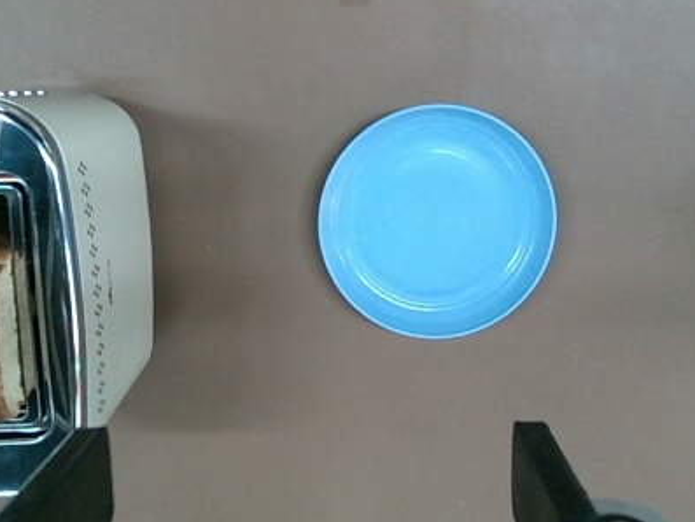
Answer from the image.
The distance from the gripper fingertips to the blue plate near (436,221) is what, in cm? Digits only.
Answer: 42
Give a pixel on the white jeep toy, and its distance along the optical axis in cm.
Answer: not in view
